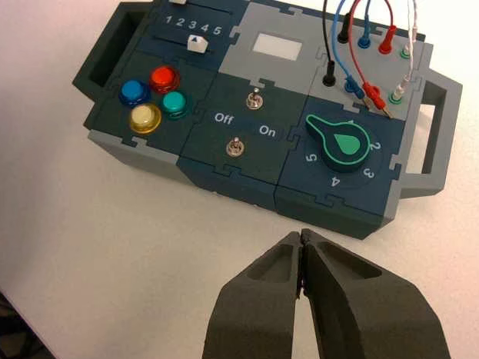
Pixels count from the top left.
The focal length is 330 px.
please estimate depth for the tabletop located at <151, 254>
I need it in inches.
14.6 in
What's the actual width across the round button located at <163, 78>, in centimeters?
2.8 cm
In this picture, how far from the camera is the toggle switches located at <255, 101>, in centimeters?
32.8 cm
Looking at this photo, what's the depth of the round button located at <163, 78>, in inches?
12.9 in
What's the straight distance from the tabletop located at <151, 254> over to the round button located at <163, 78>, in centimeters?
19.3 cm
